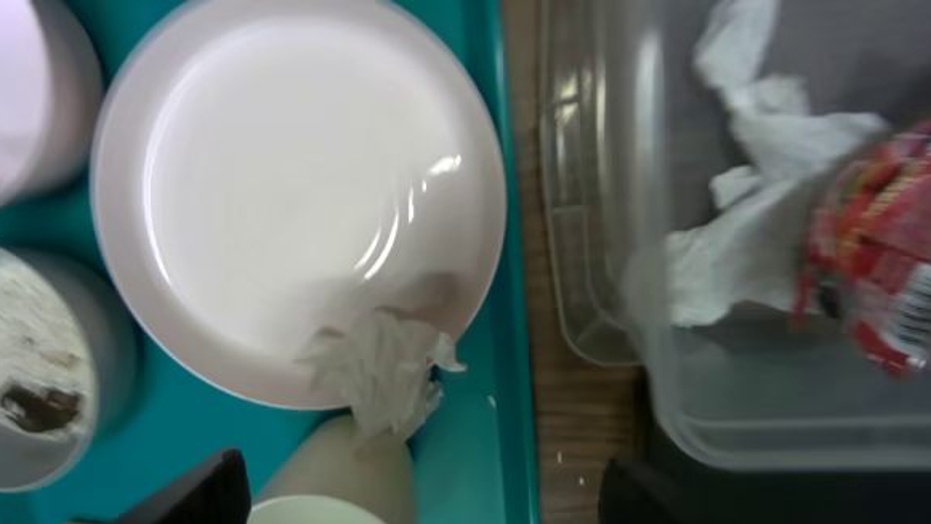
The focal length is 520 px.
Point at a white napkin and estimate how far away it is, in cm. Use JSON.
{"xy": [374, 361], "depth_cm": 24.2}
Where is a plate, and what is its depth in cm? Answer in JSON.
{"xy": [300, 207], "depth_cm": 24.5}
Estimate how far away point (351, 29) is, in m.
0.219
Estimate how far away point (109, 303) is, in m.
0.253
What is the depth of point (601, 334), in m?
0.240
